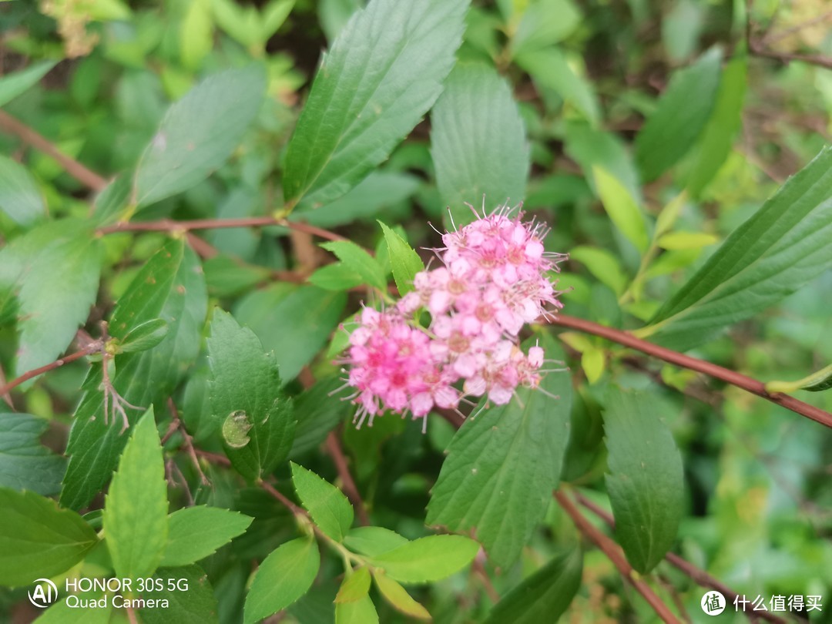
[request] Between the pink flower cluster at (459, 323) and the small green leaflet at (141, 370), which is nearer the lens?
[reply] pink flower cluster
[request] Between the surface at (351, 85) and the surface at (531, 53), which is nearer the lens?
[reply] surface at (351, 85)
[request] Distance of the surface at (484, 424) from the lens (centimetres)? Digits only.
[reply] 14.9
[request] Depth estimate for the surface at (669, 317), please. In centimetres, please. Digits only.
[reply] 16.2
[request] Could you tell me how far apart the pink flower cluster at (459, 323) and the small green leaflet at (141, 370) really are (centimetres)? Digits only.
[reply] 6.9
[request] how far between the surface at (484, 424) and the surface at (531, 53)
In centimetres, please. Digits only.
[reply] 12.4
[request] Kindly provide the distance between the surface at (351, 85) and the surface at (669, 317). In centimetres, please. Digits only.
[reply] 8.7
